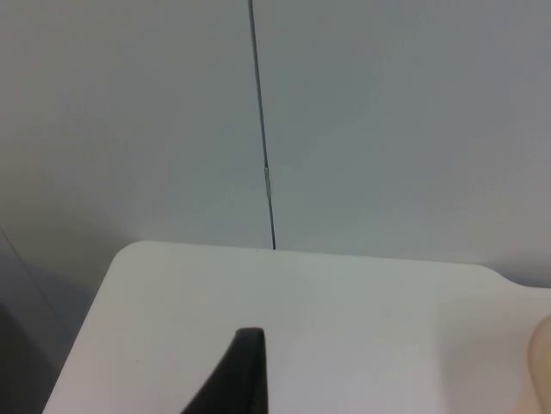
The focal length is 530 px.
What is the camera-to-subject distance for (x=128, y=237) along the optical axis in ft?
2.41

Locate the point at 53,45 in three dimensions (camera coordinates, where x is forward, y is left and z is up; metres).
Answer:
(0.514, 0.217, 0.165)

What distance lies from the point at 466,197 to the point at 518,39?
0.635 feet

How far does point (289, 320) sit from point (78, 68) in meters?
0.36

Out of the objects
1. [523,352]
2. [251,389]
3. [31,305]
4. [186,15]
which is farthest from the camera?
[31,305]

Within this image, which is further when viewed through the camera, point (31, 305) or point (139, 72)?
point (31, 305)

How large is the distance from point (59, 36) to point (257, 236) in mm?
327

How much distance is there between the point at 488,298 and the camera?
64.6 centimetres

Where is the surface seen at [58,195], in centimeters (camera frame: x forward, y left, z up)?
(68.7, 28.5, 2.7)

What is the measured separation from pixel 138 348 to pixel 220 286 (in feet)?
0.41

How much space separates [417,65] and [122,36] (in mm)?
272

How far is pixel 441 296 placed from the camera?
651 mm

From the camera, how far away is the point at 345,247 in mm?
686

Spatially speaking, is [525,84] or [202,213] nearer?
[525,84]

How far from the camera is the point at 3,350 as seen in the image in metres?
1.06

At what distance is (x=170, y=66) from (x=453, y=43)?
26.0 centimetres

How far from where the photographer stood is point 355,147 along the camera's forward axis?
55.7 cm

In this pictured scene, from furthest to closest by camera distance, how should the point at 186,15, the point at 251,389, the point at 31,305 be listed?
1. the point at 31,305
2. the point at 186,15
3. the point at 251,389

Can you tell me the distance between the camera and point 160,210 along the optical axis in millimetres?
683

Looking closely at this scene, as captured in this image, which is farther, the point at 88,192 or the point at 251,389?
the point at 88,192

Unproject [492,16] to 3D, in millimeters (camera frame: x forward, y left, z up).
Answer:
(433, -174, 162)

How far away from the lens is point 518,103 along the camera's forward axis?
0.49 meters

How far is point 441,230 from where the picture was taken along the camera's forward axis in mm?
636
